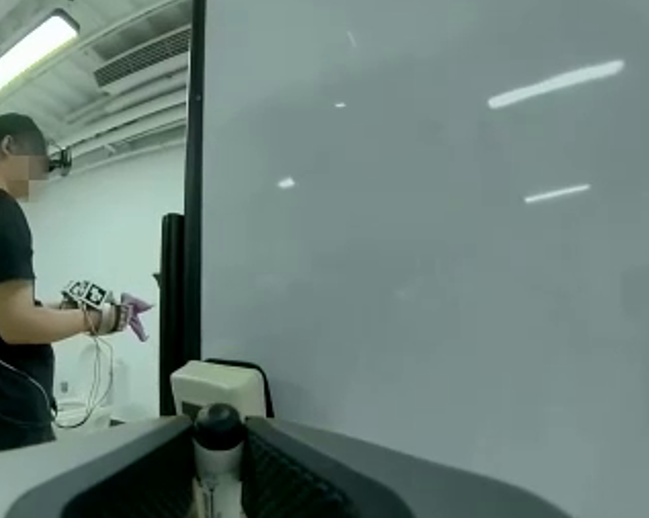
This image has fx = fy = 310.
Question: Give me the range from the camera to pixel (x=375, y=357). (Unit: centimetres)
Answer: 18.5cm.

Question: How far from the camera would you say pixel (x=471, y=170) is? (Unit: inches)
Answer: 7.1in.

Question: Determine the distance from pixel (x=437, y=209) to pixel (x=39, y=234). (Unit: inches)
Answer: 162.6in.

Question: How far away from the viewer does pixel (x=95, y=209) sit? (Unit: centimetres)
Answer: 254.9cm.

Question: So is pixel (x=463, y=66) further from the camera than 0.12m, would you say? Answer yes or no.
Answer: Yes.

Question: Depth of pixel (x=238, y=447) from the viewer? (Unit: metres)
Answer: 0.091m.

